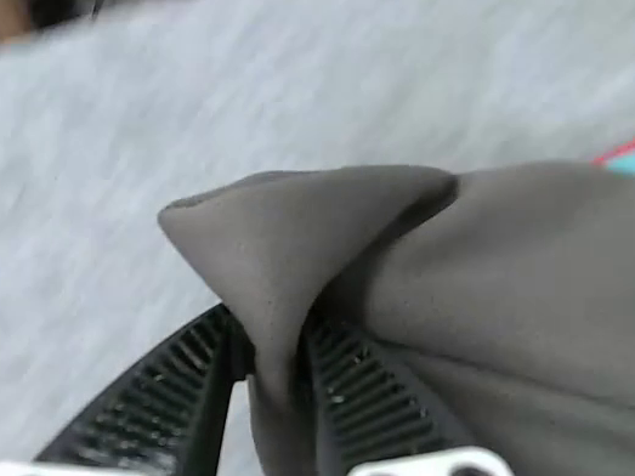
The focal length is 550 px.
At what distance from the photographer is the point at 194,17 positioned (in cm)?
30.3

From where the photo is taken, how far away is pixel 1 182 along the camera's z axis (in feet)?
0.84

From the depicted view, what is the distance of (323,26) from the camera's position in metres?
0.31

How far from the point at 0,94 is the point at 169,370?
0.24 meters

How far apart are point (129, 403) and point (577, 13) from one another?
13.51 inches

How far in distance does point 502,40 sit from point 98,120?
22.7cm

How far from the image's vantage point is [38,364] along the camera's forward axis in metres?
0.23

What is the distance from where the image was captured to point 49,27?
1.16 m

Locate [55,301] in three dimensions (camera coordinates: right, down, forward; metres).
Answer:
(-0.115, 0.028, 0.239)

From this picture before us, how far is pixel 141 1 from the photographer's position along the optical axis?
1207 mm

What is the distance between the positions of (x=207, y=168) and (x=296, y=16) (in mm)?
109

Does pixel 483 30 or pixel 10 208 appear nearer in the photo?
pixel 10 208

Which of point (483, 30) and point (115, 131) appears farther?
point (483, 30)

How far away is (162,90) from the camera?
11.18 inches

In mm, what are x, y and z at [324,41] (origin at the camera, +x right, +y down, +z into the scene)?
(4, -110, 306)

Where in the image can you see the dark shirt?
[498,278]

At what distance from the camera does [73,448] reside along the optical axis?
0.265ft
